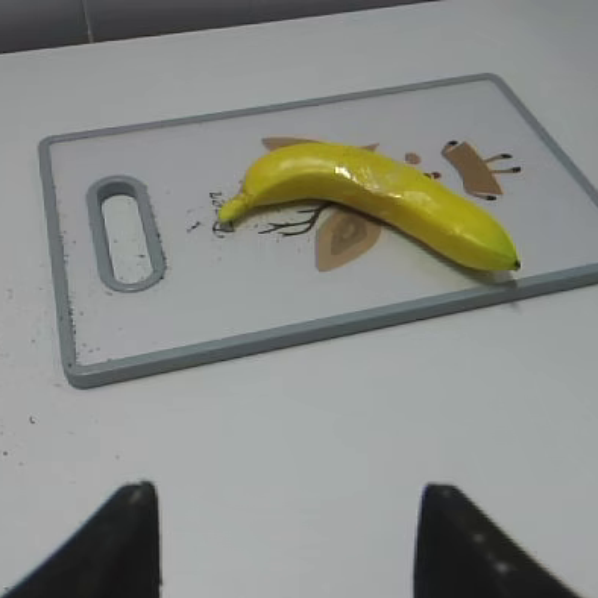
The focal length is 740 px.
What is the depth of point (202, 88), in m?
0.603
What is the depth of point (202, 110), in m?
0.583
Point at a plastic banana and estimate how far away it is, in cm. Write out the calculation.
Position in the image: (378, 201)
Edge pixels: (245, 177), (497, 222)
Size in pixels = sqrt((497 - 245)**2 + (222 - 177)**2) = 256 px
Real size ~ 16.0 cm
Distance from the camera = focal length * real size / size in pixels = 740 * 16.0 / 256 = 46.2 cm
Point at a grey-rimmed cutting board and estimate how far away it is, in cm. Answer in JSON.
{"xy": [88, 365], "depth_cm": 42.3}
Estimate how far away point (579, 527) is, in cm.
35.7
